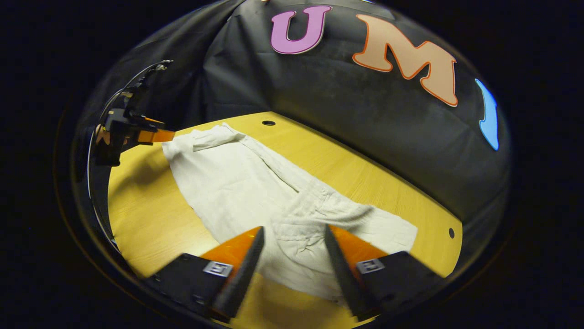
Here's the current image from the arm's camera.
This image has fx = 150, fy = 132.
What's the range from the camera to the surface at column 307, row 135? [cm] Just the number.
53.1
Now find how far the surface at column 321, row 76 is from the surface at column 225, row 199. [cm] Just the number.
48.8
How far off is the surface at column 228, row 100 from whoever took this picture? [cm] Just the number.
72.0
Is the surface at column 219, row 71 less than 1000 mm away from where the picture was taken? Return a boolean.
True
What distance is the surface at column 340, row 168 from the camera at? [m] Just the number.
0.395
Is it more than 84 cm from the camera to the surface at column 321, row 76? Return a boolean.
False
